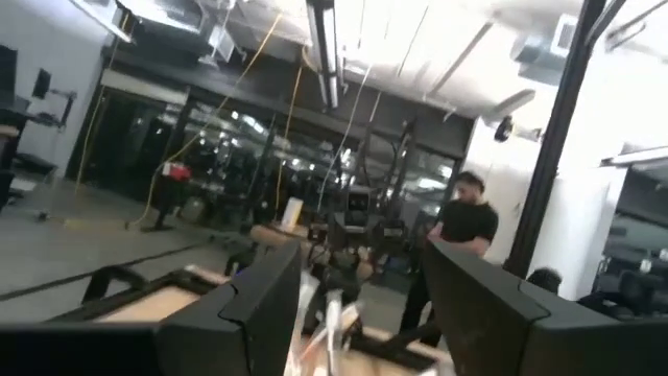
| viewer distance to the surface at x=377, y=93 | 195.9 in |
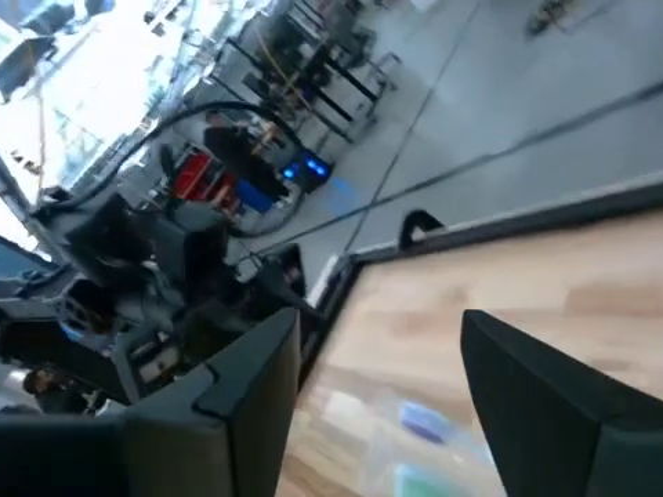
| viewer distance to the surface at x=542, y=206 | 19.1 in |
